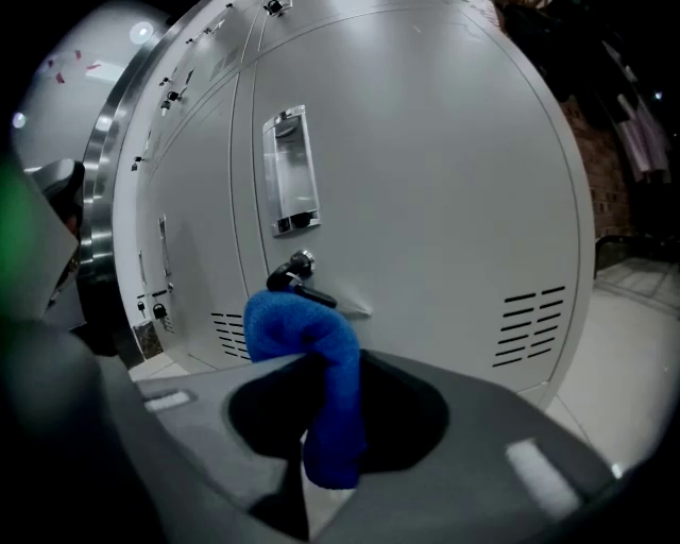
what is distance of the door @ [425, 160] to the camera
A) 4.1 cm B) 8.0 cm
B
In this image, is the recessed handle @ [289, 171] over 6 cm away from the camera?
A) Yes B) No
A
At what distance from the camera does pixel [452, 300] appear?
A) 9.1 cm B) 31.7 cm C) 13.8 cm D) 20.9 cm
A
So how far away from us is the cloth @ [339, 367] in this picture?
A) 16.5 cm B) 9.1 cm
B
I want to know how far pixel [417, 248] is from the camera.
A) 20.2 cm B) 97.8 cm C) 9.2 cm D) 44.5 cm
C
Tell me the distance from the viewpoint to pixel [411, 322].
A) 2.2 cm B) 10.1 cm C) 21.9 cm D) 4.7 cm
B
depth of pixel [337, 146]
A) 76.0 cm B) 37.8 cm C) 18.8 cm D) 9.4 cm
D
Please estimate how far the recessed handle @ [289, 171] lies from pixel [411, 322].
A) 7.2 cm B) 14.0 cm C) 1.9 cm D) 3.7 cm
B
